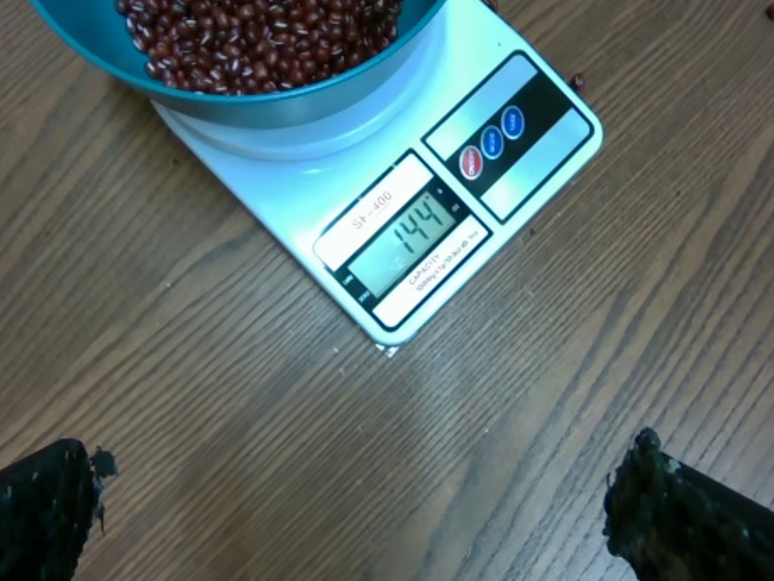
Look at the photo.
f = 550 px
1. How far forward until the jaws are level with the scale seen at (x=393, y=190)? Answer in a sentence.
Only counting the approach direction, the scale seen at (x=393, y=190) is forward of the fingertip plane by 6.9 inches.
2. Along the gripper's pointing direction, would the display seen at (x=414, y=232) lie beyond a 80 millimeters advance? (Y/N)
Y.
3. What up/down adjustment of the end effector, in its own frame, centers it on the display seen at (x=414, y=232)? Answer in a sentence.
The TCP, moving up or down in the end effector's frame to center on the display seen at (x=414, y=232), needs to go 0.8 inches down.
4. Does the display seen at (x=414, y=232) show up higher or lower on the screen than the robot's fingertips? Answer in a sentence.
The display seen at (x=414, y=232) is higher in the image.
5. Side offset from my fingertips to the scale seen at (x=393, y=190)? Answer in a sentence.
The horizontal offset in the image from the tool tip to the scale seen at (x=393, y=190) is 0.5 inches right.
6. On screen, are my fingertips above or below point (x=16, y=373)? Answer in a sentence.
In the image, the fingertips are below point (x=16, y=373).
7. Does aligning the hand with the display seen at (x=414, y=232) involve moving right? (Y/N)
Y.
